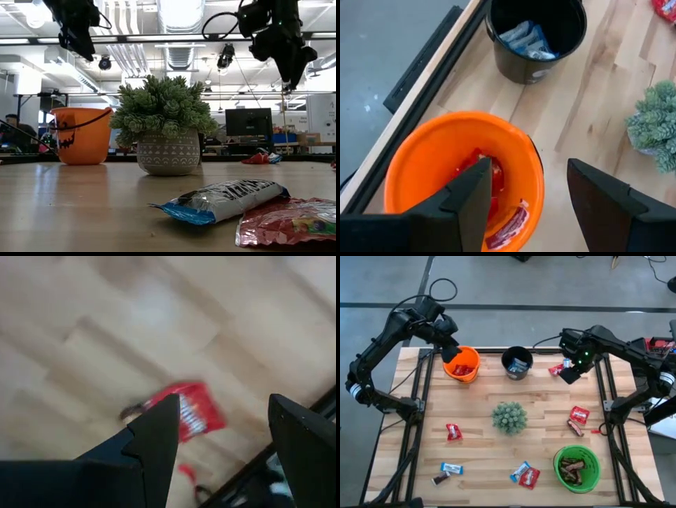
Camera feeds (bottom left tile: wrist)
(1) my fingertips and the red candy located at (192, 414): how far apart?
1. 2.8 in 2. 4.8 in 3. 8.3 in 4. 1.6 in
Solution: 3. 8.3 in
